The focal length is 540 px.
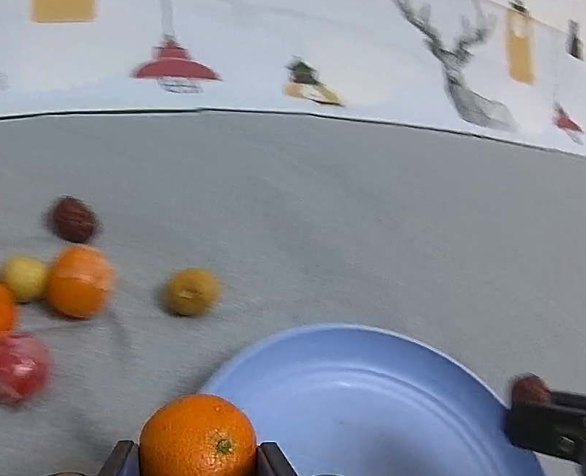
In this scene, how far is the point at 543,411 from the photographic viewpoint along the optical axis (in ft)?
0.603

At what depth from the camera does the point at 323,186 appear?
1.383 feet

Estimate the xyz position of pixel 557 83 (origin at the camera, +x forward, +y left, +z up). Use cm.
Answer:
(78.2, -43.4, 26.1)

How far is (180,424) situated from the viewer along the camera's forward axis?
0.460 feet

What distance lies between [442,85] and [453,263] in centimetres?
33.3

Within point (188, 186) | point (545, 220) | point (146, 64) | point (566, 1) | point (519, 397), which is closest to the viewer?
point (519, 397)

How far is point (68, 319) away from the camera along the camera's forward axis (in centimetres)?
26.2

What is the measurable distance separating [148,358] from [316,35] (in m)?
0.429

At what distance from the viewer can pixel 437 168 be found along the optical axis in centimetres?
51.3

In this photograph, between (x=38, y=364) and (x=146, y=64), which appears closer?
(x=38, y=364)

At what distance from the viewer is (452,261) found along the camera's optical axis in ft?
1.330

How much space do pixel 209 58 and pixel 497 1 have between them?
0.454 m

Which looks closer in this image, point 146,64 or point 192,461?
point 192,461

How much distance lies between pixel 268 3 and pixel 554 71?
507mm

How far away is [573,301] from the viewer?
430mm

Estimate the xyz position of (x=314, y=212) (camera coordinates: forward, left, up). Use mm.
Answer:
(391, -16, 18)

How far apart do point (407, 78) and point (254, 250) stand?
38.4cm

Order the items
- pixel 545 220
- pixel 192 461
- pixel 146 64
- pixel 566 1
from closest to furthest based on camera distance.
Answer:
pixel 192 461 → pixel 146 64 → pixel 545 220 → pixel 566 1

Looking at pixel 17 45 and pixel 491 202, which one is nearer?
pixel 17 45

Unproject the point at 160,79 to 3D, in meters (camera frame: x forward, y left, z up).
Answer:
(0.469, 0.115, 0.147)

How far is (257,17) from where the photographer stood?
532 mm

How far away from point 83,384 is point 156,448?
0.118 meters

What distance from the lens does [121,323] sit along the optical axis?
27.1 centimetres
